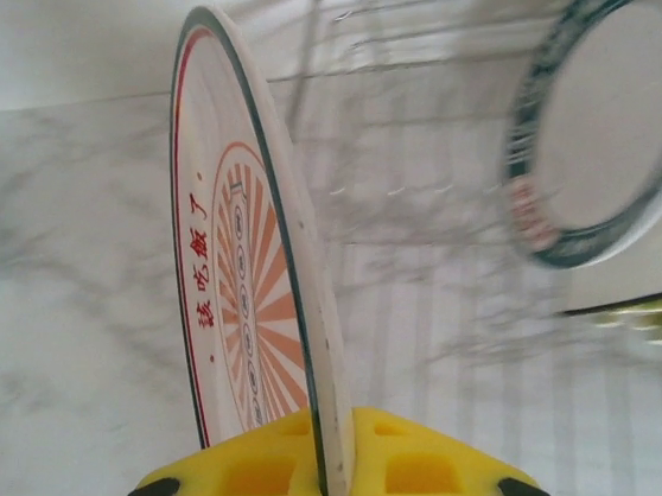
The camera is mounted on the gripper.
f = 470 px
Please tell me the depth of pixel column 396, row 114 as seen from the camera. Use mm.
About 425 mm.
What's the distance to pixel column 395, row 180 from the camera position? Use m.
About 0.404 m.
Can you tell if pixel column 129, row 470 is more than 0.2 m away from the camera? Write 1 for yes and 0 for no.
1
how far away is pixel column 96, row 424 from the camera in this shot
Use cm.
About 42.0 cm.
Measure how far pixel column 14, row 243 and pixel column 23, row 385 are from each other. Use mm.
About 168 mm.
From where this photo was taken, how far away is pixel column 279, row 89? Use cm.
About 48.1 cm.
